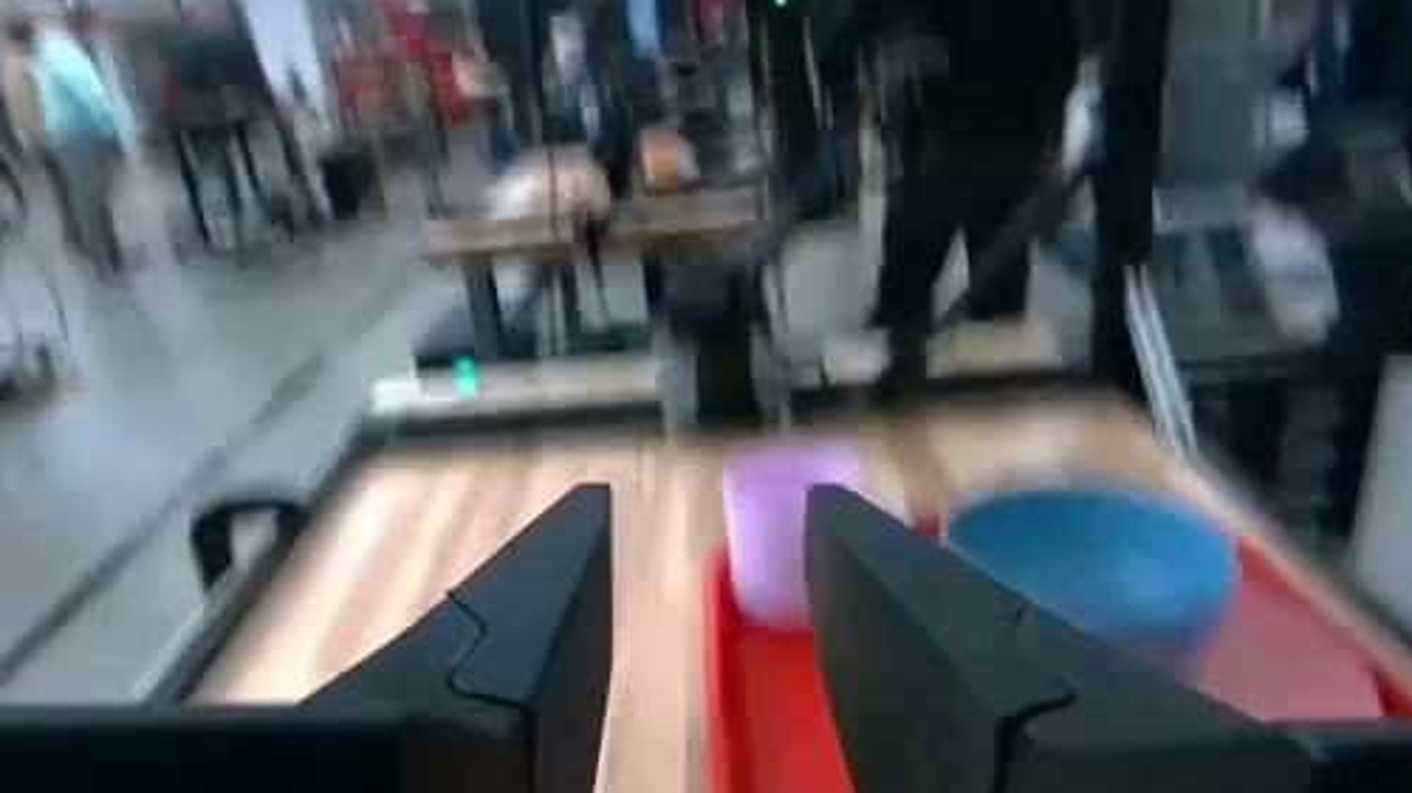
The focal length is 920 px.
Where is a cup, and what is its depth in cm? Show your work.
Position in the image: (780, 523)
Opposite edges: (794, 438), (794, 627)
Size in the image = 627 - 438 = 189 px
Physical size ≈ 13.4 cm
Distance from the camera = focal length * physical size / size in the image = 920 * 13.4 / 189 = 65.2 cm
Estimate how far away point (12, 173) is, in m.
4.87
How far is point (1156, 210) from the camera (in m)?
0.79
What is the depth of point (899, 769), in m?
0.08
